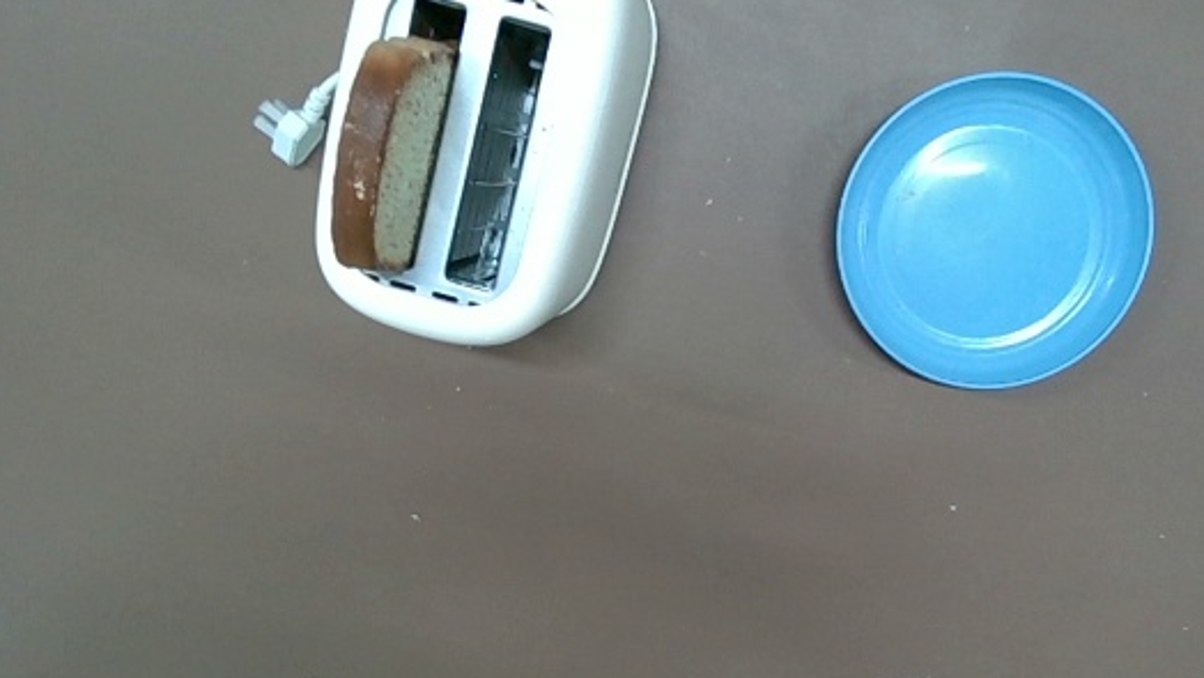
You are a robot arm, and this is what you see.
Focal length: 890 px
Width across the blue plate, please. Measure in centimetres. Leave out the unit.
19.8
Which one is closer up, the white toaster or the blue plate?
white toaster
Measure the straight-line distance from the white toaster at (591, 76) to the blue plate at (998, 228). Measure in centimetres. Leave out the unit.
29.5
